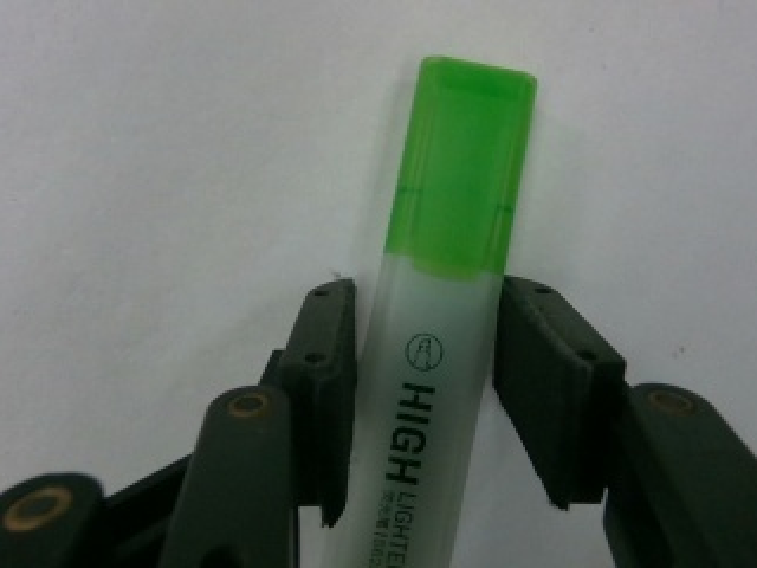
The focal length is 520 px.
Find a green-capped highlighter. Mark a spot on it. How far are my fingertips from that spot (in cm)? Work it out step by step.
Where the fingertips would meet: pixel (429, 318), depth: about 11.4 cm
Green-capped highlighter: pixel (424, 358), depth: about 8.9 cm
Forward = object depth - fingertip depth = 8.9 - 11.4 = -2.5 cm
Right of the fingertips: about -0.3 cm
Down from the fingertips: about 0.5 cm
Total distance = sqrt(forward^2 + right^2 + down^2) = sqrt((-2.5)^2 + (-0.3)^2 + 0.5^2) = 2.6 cm
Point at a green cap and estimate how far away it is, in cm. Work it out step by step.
Location: (471, 114)
Edge pixels: (404, 159), (518, 181)
Size in pixels = sqrt((518 - 404)^2 + (181 - 159)^2) = 116 px
Real size: about 2.3 cm
Depth = focal length * real size / size in pixels = 520 * 2.3 / 116 = 10.3 cm
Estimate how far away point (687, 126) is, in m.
0.112
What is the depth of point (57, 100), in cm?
11.3
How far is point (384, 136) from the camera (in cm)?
11.2
